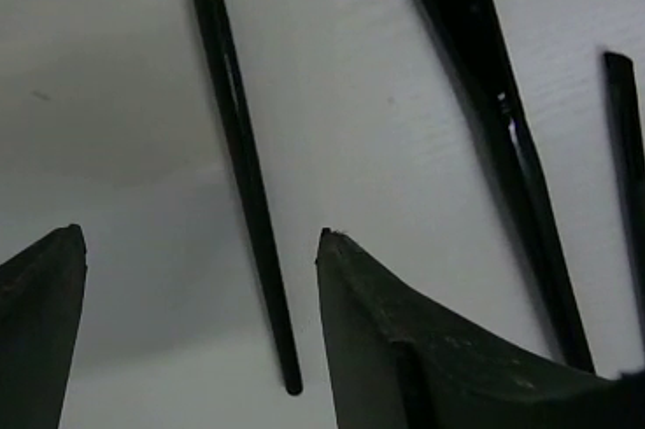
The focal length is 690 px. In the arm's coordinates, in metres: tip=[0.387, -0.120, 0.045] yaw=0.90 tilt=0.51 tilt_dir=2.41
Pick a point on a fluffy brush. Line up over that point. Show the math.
Fluffy brush: pixel (470, 51)
Where the gripper would land: (200, 180)
Gap right in the picture ≈ 0.065 m
Gap up in the picture ≈ 0.035 m
Picture right, in the arm's axes = (cos(yaw), sin(yaw)) = (cos(0.90), sin(0.90)) = (0.622, 0.783)
Picture up, in the arm's axes = (-sin(yaw), cos(yaw)) = (-0.783, 0.622)
Move = gap right * picture right + gap up * picture up = 0.065 * (0.622, 0.783) + 0.035 * (-0.783, 0.622) = (0.013, 0.073) m
Target = tip + move = (0.387, -0.120) + (0.013, 0.073) = (0.400, -0.047) m
Distance to move = sqrt(0.013^2 + 0.073^2) = 0.074 m
Lined up already (within 0.02 m)? 0.074 >= 0.02, so no
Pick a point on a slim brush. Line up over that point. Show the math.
Slim brush: pixel (221, 69)
Where the gripper would land: (200, 180)
Gap right in the picture ≈ 0.006 m
Gap up in the picture ≈ 0.031 m
Picture right, in the arm's axes = (cos(yaw), sin(yaw)) = (cos(0.90), sin(0.90)) = (0.622, 0.783)
Picture up, in the arm's axes = (-sin(yaw), cos(yaw)) = (-0.783, 0.622)
Move = gap right * picture right + gap up * picture up = 0.006 * (0.622, 0.783) + 0.031 * (-0.783, 0.622) = (-0.021, 0.024) m
Target = tip + move = (0.387, -0.120) + (-0.021, 0.024) = (0.366, -0.096) m
Distance to move = sqrt((-0.021)^2 + 0.024^2) = 0.032 m
Lined up already (within 0.02 m)? 0.032 >= 0.02, so no
